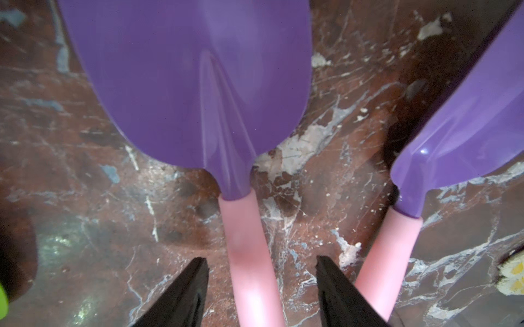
### To hold on to the pink handle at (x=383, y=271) for as long as possible while panning, which way should the camera go, left or right?
right

### Would cropping away the right half of the photo leave the pink handle in it?
no

### Should an alarm that triggers when the purple shovel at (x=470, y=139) is right of the gripper in the camera view stay silent?
no

### In a sideways sweep starting at the far left edge of the camera view, does the gripper line up with the purple shovel before or after its current spot?
after

